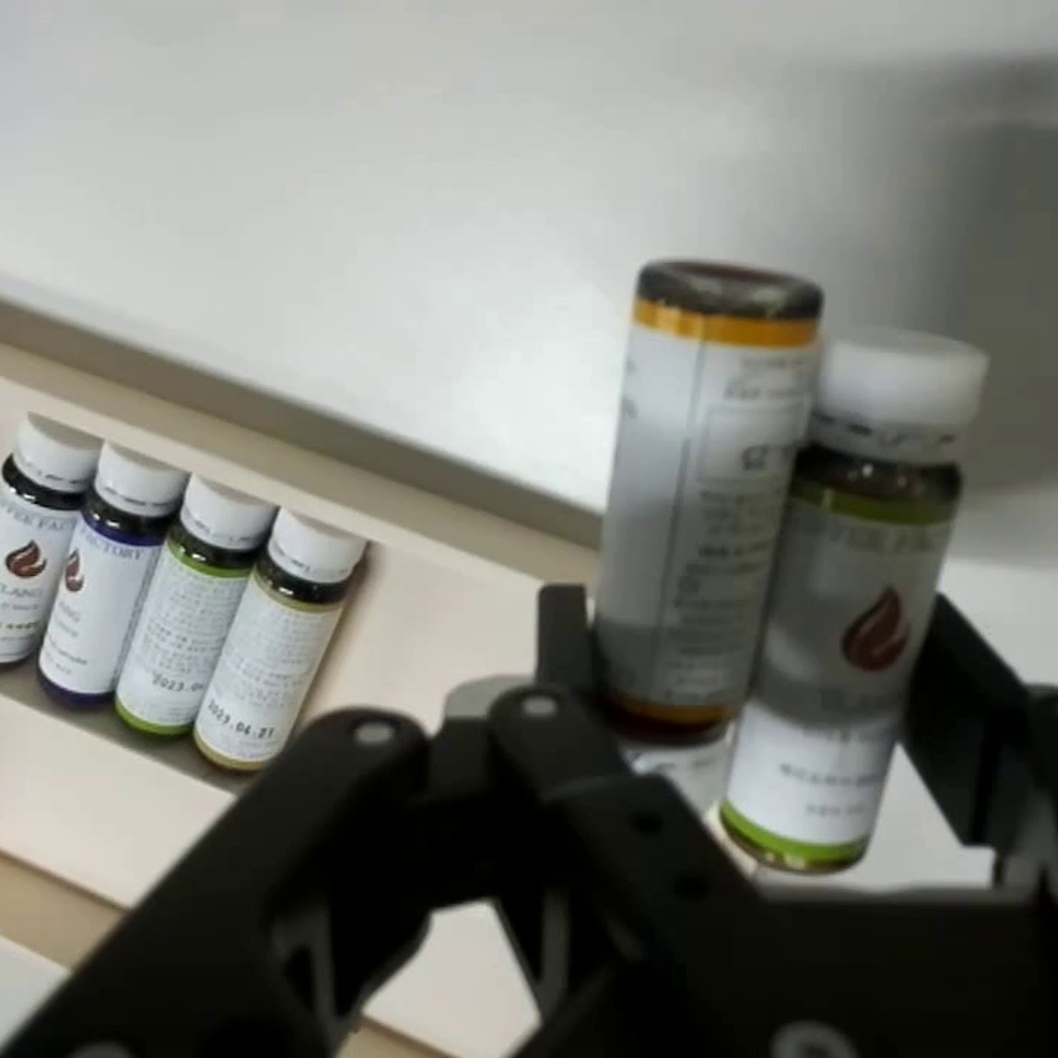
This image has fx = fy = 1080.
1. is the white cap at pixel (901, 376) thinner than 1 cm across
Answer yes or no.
No.
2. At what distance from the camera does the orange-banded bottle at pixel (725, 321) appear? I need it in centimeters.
13.0 cm.
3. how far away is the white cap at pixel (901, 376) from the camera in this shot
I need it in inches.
5.4 in.
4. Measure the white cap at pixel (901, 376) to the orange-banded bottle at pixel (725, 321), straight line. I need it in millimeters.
26 mm.
